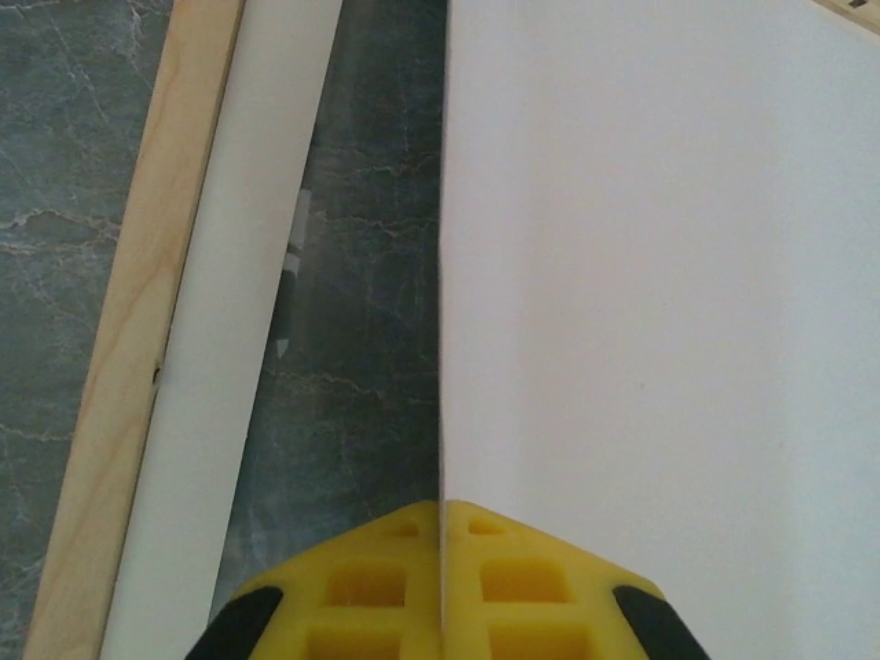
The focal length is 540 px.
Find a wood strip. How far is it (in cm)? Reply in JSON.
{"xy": [77, 580], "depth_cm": 13.4}
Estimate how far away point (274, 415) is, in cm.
16.1
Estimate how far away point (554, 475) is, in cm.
18.4
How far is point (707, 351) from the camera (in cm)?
20.3
